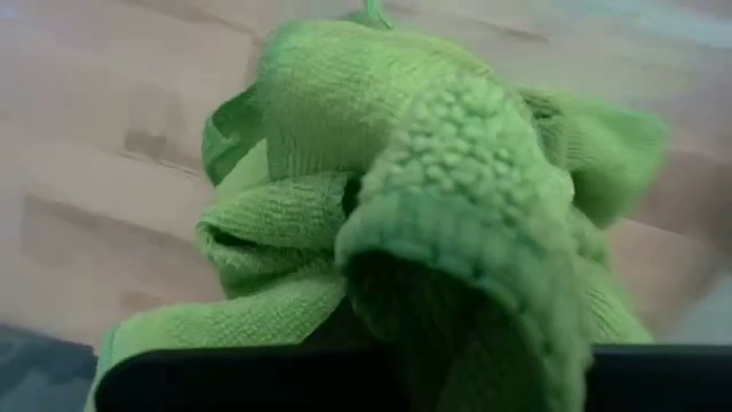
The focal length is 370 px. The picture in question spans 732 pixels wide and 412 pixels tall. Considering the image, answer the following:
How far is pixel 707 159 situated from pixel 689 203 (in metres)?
0.026

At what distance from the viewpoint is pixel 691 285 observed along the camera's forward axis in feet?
0.738

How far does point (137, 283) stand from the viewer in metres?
0.239

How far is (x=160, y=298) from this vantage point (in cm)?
24.0

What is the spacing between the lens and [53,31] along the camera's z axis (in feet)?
0.694

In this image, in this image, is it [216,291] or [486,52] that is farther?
[216,291]

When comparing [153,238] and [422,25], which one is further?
[153,238]

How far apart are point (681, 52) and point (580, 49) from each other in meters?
0.054

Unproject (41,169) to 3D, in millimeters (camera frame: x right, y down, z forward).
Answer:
(-206, -23, 227)

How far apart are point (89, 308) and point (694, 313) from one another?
38.9cm

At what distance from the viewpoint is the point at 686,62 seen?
0.202 meters

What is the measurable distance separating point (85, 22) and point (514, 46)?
0.799ft

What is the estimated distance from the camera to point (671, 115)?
8.18 inches

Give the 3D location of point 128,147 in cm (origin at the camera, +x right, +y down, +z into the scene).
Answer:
(-14.8, -3.6, 22.3)

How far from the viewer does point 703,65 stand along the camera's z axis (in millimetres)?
203

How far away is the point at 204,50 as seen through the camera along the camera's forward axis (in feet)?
0.691
